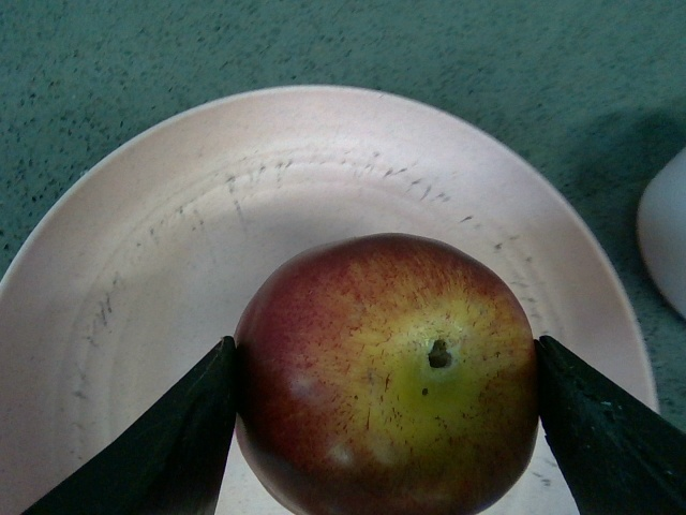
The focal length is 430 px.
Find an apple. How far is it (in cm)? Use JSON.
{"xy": [387, 351], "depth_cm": 8.3}
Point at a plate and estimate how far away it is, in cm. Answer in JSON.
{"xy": [142, 268], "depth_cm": 16.0}
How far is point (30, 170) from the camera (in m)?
0.172
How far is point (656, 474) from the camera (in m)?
0.065
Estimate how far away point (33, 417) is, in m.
0.131
